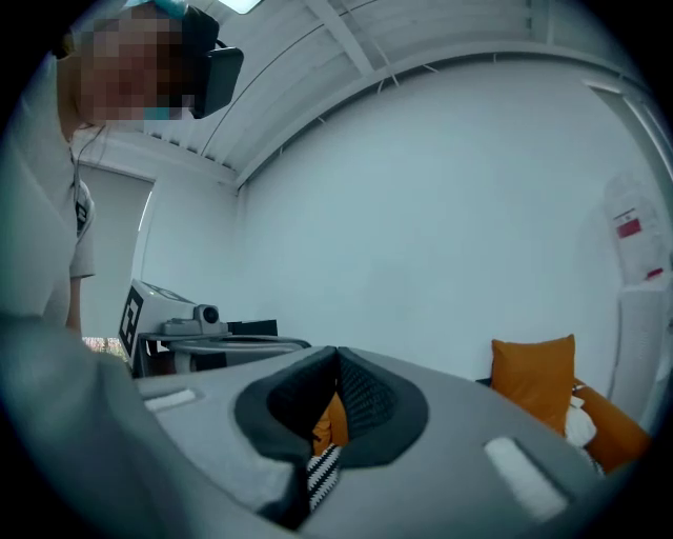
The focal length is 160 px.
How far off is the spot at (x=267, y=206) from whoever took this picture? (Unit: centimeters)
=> About 154.0 centimeters.
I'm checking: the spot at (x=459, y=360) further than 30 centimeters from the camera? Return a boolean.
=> True
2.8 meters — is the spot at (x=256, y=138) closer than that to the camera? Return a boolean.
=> True
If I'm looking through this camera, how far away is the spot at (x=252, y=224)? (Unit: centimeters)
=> About 166.3 centimeters.
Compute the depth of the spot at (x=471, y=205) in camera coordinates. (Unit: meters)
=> About 0.632 meters.
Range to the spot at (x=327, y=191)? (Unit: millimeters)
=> About 1132 millimeters.
